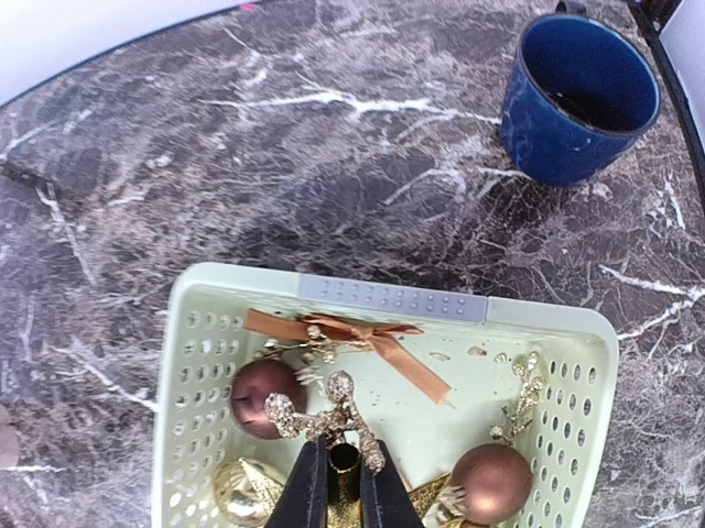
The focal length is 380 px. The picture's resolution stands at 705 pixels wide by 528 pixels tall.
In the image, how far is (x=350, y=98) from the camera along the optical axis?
0.270 meters

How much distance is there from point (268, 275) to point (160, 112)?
0.796 ft

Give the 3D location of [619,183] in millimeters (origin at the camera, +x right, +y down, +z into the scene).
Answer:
(203, -60, 221)

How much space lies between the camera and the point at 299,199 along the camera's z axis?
0.261 metres

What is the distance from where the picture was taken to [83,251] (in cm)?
29.2

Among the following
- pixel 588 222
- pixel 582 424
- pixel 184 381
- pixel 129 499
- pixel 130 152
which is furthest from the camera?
pixel 130 152

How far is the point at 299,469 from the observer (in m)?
0.075

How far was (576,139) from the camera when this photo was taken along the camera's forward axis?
0.161 m

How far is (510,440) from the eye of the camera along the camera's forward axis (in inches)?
7.85

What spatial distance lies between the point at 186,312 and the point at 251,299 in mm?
36

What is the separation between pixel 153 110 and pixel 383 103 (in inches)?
8.48

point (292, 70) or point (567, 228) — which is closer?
point (567, 228)

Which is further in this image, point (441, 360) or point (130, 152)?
point (130, 152)

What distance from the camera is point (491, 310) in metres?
0.145

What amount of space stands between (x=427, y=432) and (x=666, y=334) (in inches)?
7.34

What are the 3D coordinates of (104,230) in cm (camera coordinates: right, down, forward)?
(-21.4, -3.1, 29.1)

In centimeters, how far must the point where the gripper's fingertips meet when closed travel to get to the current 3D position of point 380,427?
13.8

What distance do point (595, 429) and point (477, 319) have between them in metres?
0.077

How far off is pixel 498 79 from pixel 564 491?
0.911 feet

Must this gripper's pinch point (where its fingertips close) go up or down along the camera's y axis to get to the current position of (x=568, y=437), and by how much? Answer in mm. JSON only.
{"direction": "down", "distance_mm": 32}

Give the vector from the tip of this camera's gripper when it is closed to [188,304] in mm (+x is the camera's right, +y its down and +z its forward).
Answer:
(-78, -32, 86)

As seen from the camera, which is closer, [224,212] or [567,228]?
[567,228]

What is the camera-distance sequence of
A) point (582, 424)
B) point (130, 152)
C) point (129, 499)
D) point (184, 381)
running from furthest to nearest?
point (130, 152) → point (129, 499) → point (184, 381) → point (582, 424)

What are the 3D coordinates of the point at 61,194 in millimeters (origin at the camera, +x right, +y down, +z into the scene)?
(-293, -74, 313)

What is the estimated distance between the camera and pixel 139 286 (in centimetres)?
27.3

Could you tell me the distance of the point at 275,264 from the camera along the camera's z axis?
25.5 cm

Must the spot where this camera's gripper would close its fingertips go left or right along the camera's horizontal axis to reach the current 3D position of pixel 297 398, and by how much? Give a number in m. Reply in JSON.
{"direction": "left", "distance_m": 0.026}
